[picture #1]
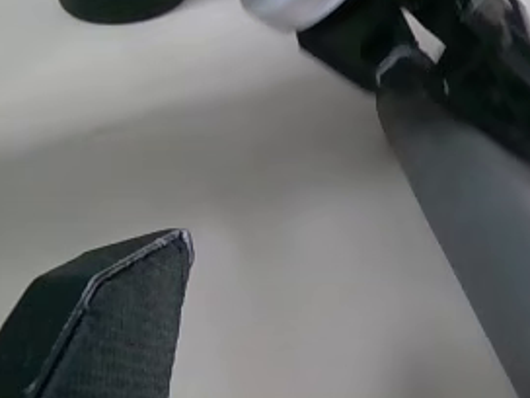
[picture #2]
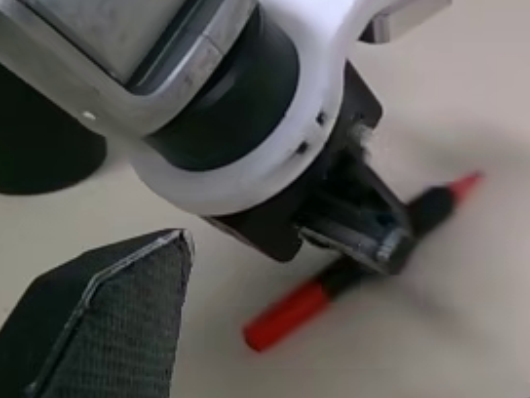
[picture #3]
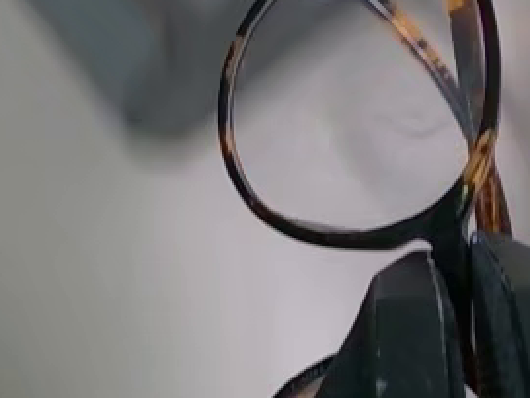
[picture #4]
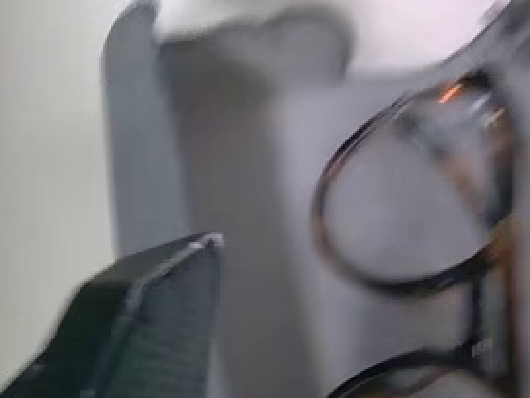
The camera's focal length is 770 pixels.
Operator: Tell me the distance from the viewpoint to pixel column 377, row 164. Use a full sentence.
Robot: Judging by eye, pixel column 377, row 164 is 7.5 inches from the camera.
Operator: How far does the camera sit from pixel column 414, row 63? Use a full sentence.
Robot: Pixel column 414, row 63 is at a depth of 8.0 inches.
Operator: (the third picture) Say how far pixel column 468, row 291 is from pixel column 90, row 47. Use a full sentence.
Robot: The distance from pixel column 468, row 291 to pixel column 90, row 47 is 5.0 inches.
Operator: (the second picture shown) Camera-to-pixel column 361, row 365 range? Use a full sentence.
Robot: Measured from the camera, pixel column 361, row 365 is 9.9 inches away.
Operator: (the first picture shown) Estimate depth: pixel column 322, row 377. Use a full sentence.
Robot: The camera is separated from pixel column 322, row 377 by 7.9 inches.
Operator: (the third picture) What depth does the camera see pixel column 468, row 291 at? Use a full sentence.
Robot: From the lens, pixel column 468, row 291 is about 3.5 inches away.
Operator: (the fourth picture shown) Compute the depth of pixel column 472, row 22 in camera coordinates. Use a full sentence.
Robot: Pixel column 472, row 22 sits 8.2 inches from the camera.
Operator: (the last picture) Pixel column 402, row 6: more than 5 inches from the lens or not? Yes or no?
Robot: Yes.
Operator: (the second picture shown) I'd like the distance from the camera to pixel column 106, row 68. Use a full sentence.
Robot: In camera coordinates, pixel column 106, row 68 has a depth of 6.5 inches.
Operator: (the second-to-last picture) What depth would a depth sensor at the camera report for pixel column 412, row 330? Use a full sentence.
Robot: Pixel column 412, row 330 sits 2.8 inches from the camera.
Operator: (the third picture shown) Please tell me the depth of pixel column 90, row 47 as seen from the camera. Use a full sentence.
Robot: Pixel column 90, row 47 sits 7.4 inches from the camera.
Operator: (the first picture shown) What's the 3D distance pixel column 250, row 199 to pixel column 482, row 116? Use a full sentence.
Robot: From pixel column 250, row 199 to pixel column 482, row 116 it is 3.2 inches.
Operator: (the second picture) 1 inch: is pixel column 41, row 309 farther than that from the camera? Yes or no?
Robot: Yes.
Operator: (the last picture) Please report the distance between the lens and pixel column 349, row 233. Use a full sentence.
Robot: The distance between the lens and pixel column 349, row 233 is 7.1 inches.
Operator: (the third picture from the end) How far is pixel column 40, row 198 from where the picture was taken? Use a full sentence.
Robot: Looking through the camera, pixel column 40, row 198 is about 14.4 inches away.
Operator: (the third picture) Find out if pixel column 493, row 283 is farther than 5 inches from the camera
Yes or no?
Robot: No.
